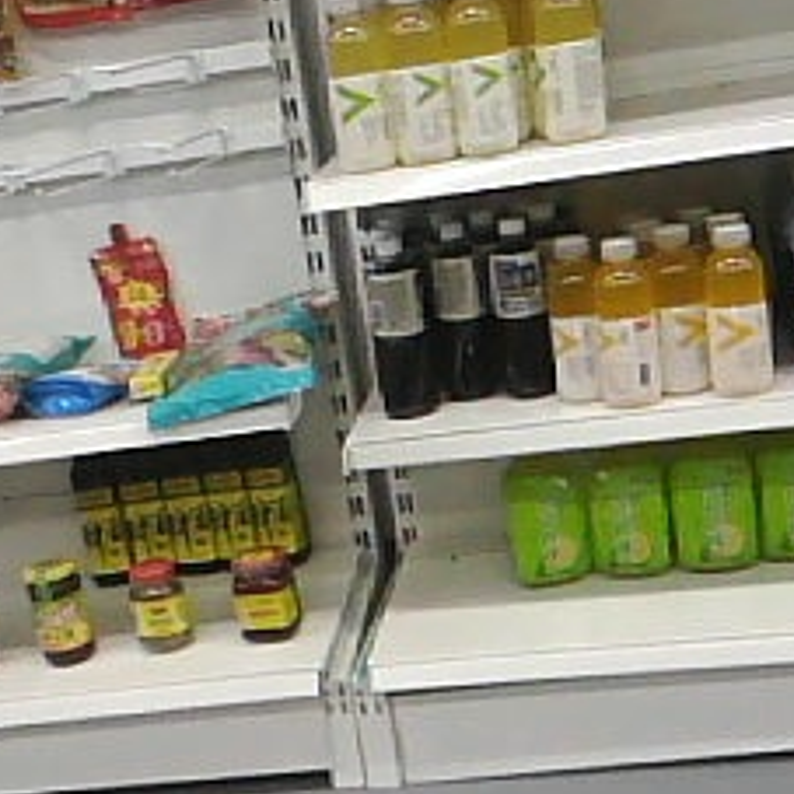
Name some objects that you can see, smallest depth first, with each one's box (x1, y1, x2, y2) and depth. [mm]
orange juice bottle: [591, 238, 661, 406]; 1879 mm
small glass jar: [231, 549, 301, 644]; 2098 mm
small glass jar: [129, 560, 196, 654]; 2129 mm
small glass jar: [24, 560, 98, 668]; 2152 mm
red snack bag: [91, 224, 185, 360]; 2241 mm

